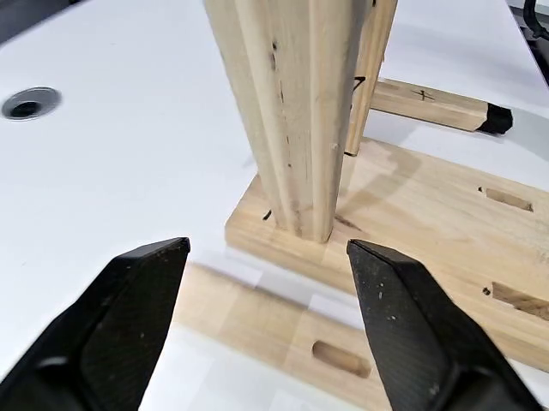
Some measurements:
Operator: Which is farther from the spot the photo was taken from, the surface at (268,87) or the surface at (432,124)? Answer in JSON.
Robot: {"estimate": "surface at (432,124)"}
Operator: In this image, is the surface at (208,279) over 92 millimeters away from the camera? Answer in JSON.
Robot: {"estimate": true}
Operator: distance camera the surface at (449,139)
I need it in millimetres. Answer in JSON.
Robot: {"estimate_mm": 285}
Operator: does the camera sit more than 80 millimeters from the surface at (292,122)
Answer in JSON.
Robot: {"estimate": true}
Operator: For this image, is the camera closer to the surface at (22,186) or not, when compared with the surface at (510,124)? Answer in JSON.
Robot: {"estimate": true}
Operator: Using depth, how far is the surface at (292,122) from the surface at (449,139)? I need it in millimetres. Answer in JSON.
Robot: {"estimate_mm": 268}
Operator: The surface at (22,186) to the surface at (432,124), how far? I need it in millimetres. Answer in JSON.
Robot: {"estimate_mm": 409}
